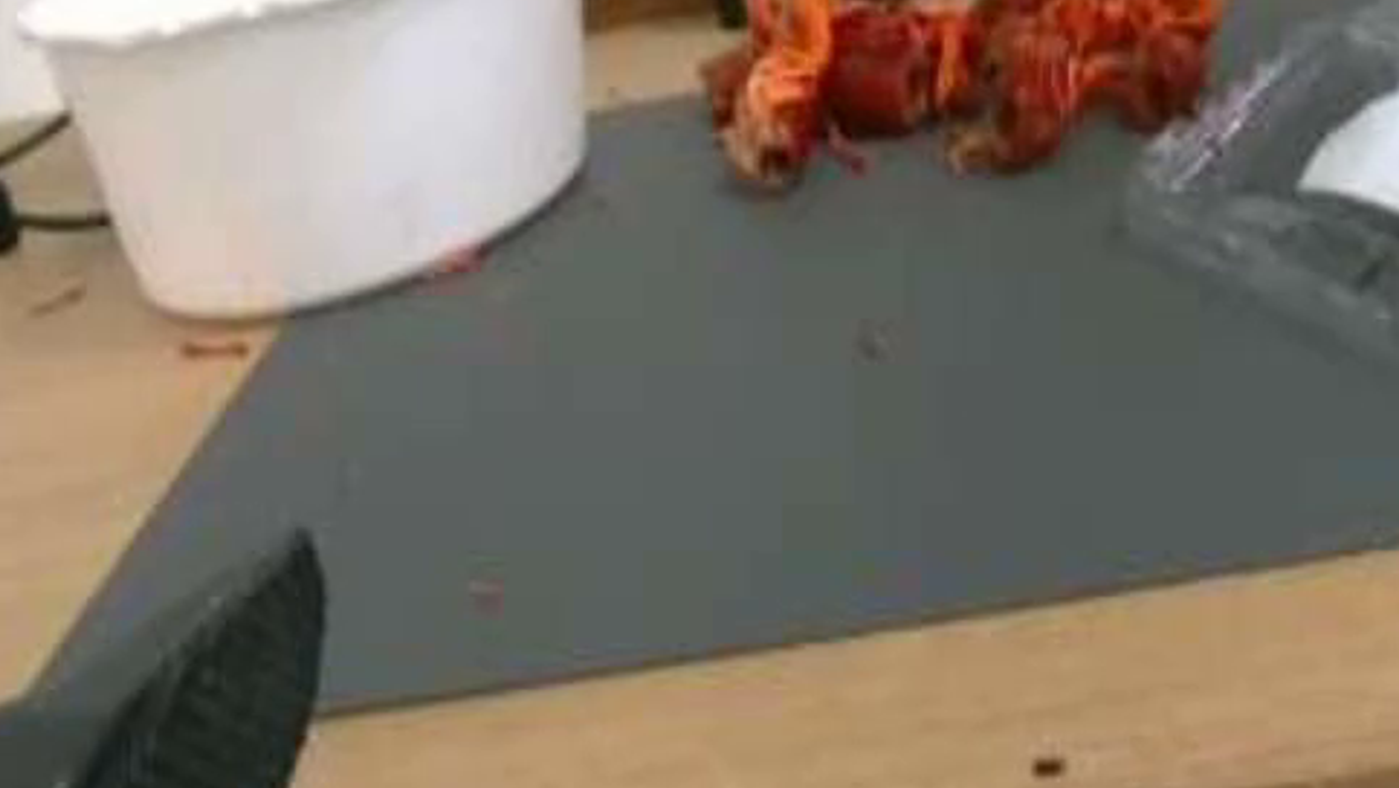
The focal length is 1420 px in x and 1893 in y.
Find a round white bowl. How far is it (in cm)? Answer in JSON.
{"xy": [334, 70], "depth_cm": 48.0}
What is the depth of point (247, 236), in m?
0.502
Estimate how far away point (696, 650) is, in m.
0.311
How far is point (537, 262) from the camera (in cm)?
51.8
